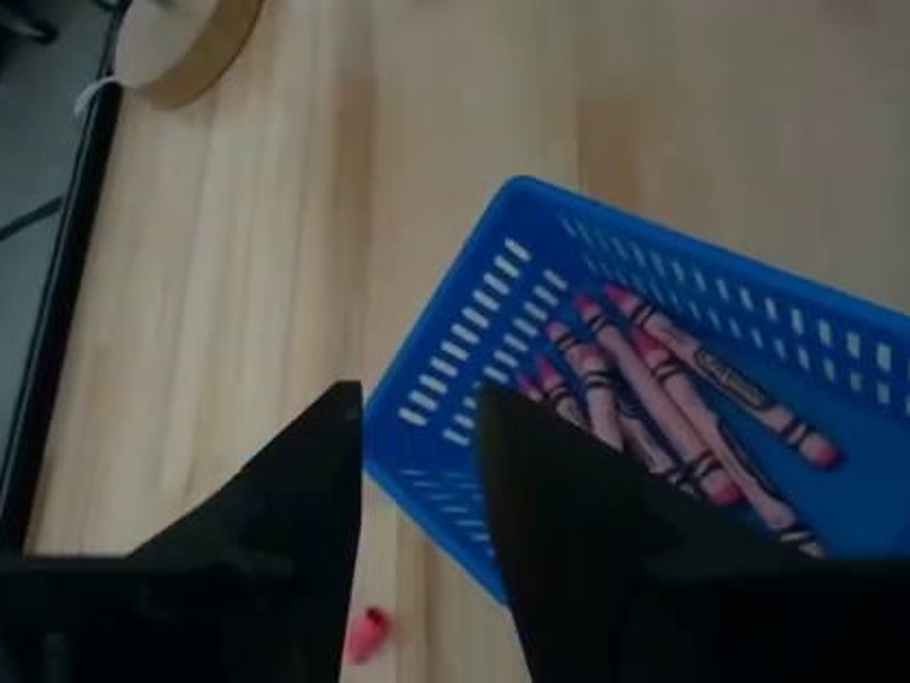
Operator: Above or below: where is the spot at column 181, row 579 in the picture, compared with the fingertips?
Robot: below
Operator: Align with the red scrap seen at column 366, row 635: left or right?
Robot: left
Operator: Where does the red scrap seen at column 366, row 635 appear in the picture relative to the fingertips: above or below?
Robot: below
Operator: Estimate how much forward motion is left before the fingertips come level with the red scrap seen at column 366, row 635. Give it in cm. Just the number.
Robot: 11.3
